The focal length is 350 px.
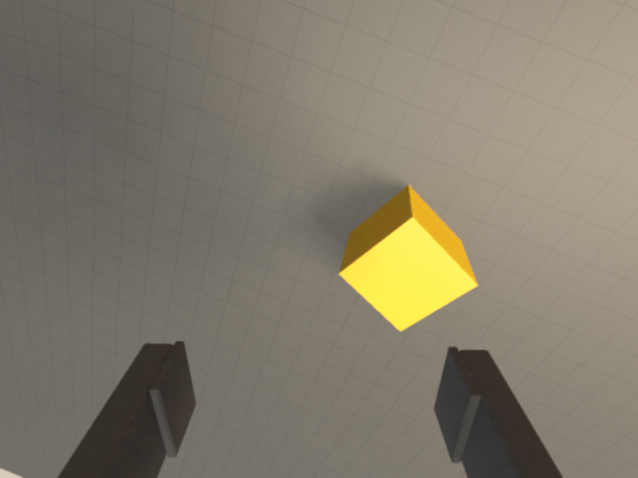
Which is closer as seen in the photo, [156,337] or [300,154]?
[300,154]

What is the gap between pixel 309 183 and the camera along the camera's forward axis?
179 millimetres

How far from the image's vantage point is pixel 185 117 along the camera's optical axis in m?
0.18

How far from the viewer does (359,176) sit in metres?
0.17

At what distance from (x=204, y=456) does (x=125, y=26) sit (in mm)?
337

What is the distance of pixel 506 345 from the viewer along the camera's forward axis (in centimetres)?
20.2

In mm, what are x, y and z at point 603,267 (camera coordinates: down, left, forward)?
(14, -140, 170)

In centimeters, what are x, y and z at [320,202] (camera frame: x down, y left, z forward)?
(-1.9, -0.1, 18.3)

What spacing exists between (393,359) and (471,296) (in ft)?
0.22

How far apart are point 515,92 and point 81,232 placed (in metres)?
0.25

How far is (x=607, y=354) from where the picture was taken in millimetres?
192

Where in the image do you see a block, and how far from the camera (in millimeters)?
(406, 260), 143 millimeters

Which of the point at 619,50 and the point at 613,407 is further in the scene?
the point at 613,407

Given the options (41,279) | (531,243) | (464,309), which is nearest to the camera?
(531,243)

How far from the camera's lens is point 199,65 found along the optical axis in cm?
16.3

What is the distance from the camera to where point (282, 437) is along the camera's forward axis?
11.13 inches

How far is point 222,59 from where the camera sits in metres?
0.16

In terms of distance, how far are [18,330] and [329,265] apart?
27.3 cm
